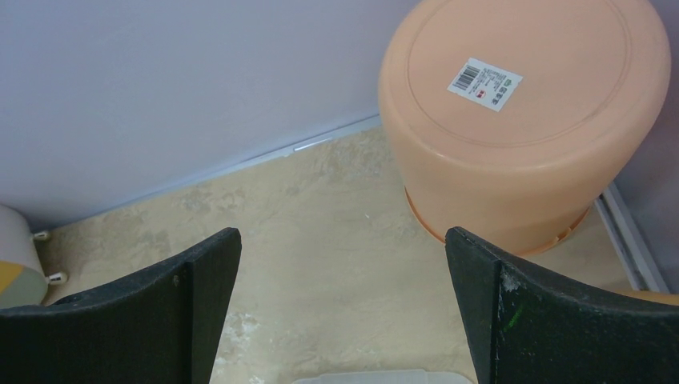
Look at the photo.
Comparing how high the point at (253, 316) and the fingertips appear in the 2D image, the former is lower.
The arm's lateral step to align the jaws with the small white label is 0.103 m to the right.
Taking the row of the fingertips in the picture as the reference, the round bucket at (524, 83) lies above it.
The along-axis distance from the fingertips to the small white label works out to 0.140 m.
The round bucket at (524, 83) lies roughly 0.184 m from the fingertips.
